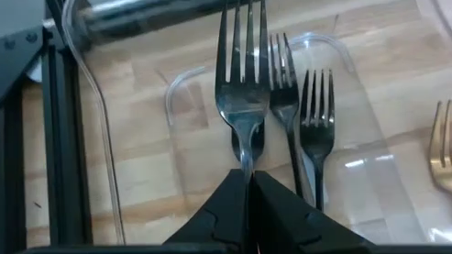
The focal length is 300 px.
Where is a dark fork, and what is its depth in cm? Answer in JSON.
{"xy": [317, 124], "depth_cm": 20.9}
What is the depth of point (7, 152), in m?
0.229
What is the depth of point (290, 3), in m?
0.240
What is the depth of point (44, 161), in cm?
23.8
